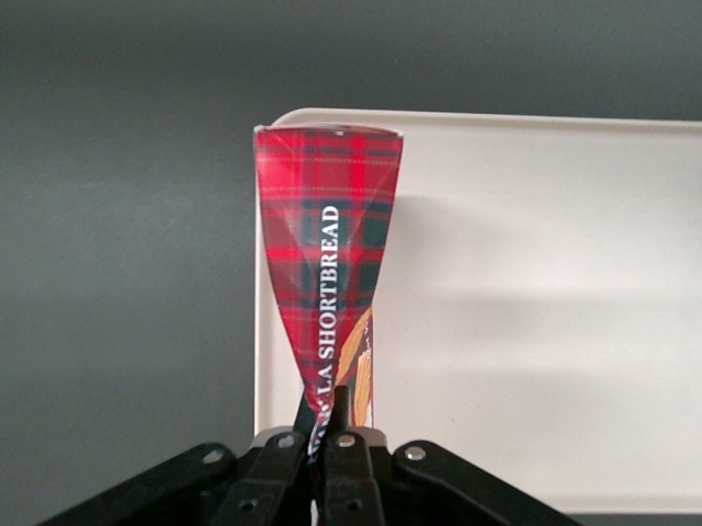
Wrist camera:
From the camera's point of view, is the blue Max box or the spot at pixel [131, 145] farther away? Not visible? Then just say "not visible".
not visible
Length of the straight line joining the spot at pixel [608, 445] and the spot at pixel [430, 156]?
approx. 235 mm
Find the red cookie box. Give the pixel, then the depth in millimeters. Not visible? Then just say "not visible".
[330, 297], 114 mm
